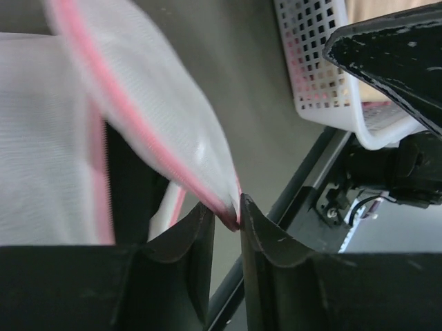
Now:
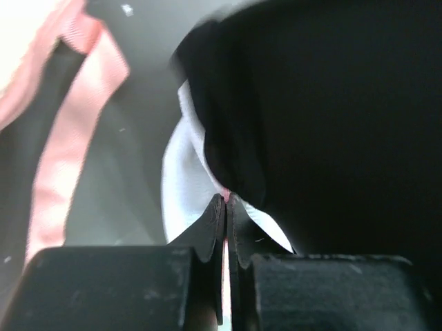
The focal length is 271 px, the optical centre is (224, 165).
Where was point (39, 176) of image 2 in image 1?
out of view
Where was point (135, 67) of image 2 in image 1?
out of view
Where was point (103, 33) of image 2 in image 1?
out of view
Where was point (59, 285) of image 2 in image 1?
on the gripper
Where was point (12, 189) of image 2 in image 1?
out of view
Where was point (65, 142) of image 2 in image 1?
out of view
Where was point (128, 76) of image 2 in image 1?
out of view
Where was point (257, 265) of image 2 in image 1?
on the gripper
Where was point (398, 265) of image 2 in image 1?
on the gripper
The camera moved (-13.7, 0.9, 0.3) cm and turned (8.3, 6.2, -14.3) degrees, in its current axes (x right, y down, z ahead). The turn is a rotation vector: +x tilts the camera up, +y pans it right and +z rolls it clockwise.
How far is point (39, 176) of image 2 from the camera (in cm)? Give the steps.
Same point in image 1: out of view, so can't triangulate
Depth ≈ 13.2 cm
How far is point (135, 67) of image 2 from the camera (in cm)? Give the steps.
Same point in image 1: out of view, so can't triangulate
Depth ≈ 16.0 cm
